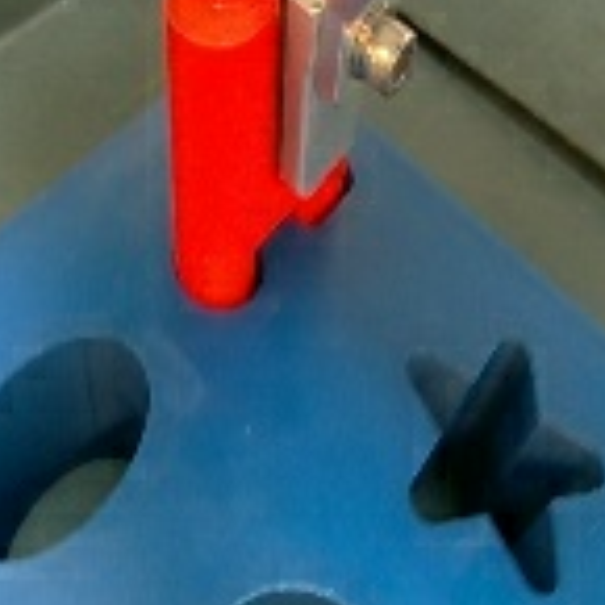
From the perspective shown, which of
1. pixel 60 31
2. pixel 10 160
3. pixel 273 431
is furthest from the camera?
pixel 60 31

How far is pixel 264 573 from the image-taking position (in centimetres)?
13.6

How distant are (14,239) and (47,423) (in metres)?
0.04

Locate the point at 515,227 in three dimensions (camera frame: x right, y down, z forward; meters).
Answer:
(0.080, -0.022, 0.256)

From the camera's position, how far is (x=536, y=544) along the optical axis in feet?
0.52

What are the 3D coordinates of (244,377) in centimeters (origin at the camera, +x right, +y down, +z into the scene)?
(-1.4, 1.3, 15.6)

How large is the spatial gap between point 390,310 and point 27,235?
0.10 m

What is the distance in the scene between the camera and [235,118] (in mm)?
126

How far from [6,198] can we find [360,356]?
0.14 metres

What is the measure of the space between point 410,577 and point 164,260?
83 millimetres

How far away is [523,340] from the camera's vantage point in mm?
172

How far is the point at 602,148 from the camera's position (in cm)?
26.8

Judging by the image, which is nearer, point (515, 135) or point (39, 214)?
point (39, 214)

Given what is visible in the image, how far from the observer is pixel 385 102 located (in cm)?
27.6

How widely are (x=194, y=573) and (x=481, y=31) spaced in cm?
22.2

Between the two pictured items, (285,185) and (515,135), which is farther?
(515,135)

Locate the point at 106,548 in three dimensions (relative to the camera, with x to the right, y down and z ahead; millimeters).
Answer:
(-40, 37, 130)

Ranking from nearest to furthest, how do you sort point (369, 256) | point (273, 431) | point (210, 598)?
point (210, 598)
point (273, 431)
point (369, 256)

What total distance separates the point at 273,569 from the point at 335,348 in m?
0.04

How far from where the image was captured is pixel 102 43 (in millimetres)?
266

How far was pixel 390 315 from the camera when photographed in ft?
0.56

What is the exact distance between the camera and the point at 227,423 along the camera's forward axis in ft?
0.49
